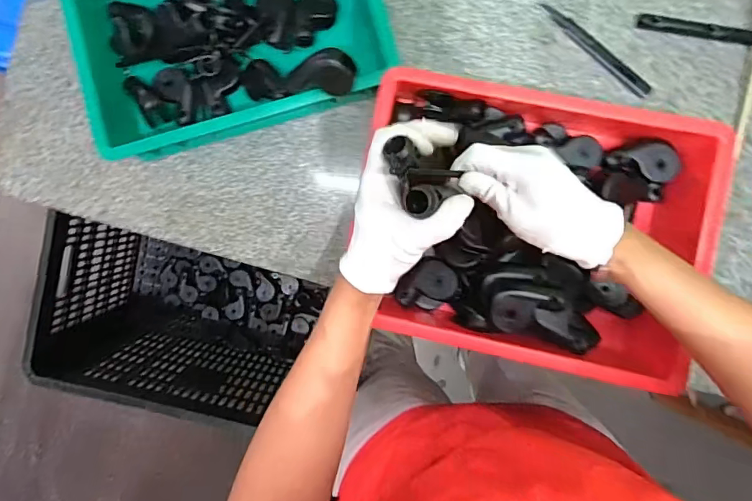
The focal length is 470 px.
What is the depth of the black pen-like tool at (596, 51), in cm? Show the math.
Edges: (541, 4), (648, 96)
Actual span across the view ~ 16.2 cm
Span in pixels = sqrt((648 - 541)**2 + (96 - 4)**2) = 141 px
Depth = focal length * actual span / span in pixels = 470 * 16.2 / 141 = 54.0 cm
